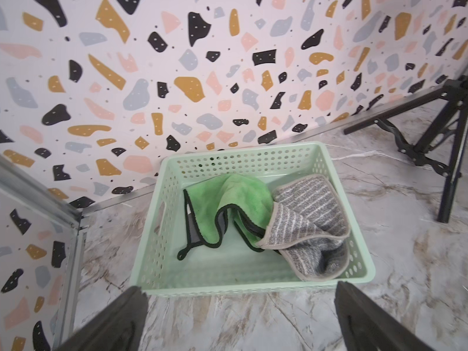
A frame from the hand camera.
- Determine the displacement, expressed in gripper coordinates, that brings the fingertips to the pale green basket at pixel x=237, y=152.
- left by 0.7 centimeters, down by 4.5 centimeters and forward by 32.4 centimeters
